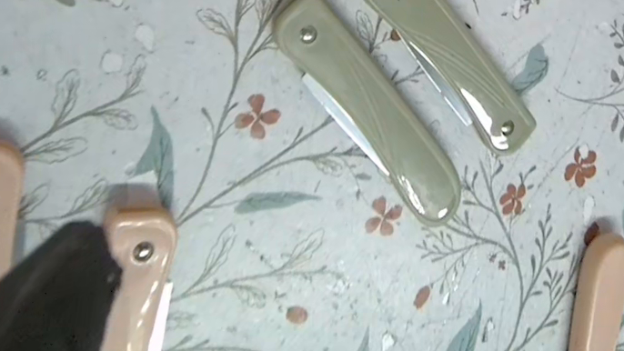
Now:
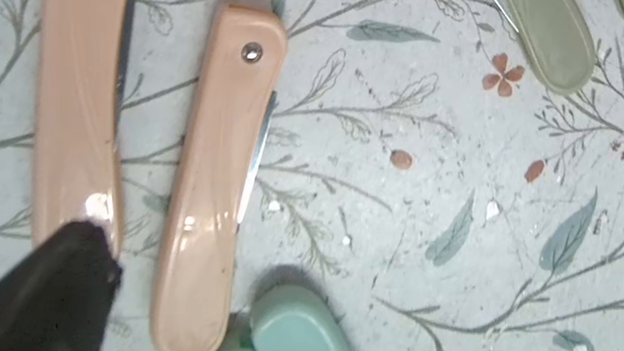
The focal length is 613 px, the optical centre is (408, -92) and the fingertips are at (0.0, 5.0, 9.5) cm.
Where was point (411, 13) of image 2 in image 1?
[293, 178]
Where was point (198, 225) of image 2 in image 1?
out of view
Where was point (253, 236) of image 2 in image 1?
out of view
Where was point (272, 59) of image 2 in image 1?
[163, 253]
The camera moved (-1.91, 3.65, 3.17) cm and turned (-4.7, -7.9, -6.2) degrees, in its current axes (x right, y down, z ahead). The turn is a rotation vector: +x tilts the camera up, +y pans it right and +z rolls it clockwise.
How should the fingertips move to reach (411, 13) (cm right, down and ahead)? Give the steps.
Same point in image 1: (293, 178)
Lens distortion: small, but non-square pixels can throw off triangulation
Depth by eye: about 19.4 cm
Right of the camera: about 0.1 cm
Down from the camera: about 3.1 cm
From the fingertips = (right, down, depth) - fingertips = (0.1, 3.1, 19.4) - (0.0, 5.0, 9.5) = (0.1, -1.9, 9.9) cm
Between the fingers? no
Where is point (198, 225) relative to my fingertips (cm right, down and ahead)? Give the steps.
Same point in image 1: out of view, so can't triangulate
Depth by eye: about 17.5 cm
Right of the camera: about -6.0 cm
Down from the camera: about 8.5 cm
From the fingertips = (right, down, depth) - fingertips = (-6.0, 8.5, 17.5) - (0.0, 5.0, 9.5) = (-6.0, 3.5, 8.0) cm
Between the fingers? no
